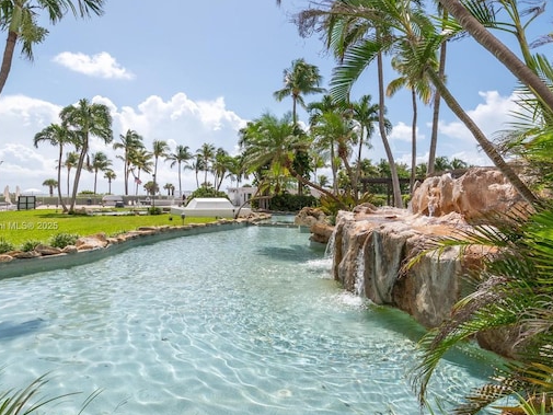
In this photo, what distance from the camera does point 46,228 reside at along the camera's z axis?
15513 mm

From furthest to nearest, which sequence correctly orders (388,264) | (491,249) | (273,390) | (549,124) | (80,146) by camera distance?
1. (80,146)
2. (388,264)
3. (491,249)
4. (273,390)
5. (549,124)

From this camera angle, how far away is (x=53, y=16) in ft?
35.5

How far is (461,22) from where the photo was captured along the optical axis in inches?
123

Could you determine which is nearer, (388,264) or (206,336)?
(206,336)

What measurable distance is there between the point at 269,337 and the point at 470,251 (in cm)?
300

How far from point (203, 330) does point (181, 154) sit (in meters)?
65.0

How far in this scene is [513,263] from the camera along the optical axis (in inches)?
89.8

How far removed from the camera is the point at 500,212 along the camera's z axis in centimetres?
260

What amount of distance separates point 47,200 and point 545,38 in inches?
2079

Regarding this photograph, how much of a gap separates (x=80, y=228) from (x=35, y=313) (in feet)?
40.5

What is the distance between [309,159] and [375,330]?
29.8 m

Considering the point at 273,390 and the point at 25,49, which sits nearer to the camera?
the point at 273,390

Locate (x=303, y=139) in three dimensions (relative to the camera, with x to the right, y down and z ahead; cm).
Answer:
(190, -474, 2473)

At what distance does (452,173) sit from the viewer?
397 inches

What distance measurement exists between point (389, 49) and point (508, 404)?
159 inches

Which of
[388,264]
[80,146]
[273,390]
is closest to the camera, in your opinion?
[273,390]

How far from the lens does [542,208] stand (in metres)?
2.17

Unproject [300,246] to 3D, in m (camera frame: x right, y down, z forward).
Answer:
(1.05, 1.77, 15.14)

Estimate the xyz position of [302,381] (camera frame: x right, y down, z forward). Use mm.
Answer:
(290, 1951, 3743)

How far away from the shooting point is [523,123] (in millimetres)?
2842

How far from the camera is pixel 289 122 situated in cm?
2347

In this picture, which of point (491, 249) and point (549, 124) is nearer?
point (549, 124)
